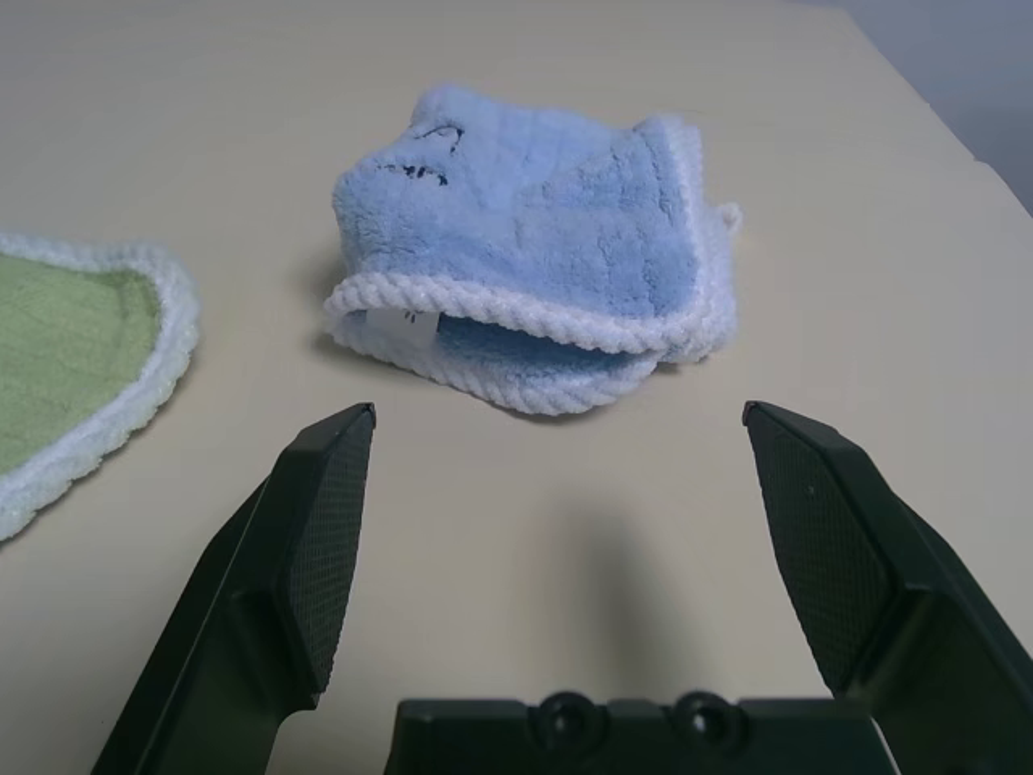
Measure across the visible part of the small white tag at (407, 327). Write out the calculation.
True span: about 2.0 cm
Opposite edges: (367, 323), (436, 331)
Span in the image = sqrt((436 - 367)^2 + (331 - 323)^2) = 69 px
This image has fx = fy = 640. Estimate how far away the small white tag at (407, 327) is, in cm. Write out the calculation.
Distance = focal length * true span / span in the image = 640 * 2.0 / 69 = 18.6 cm
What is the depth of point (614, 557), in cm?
16.1
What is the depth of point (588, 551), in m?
0.161
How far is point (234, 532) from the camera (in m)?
0.087
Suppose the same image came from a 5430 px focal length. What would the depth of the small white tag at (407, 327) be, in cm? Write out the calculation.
Distance = focal length * true span / span in the image = 5430 * 2.0 / 69 = 157.4 cm
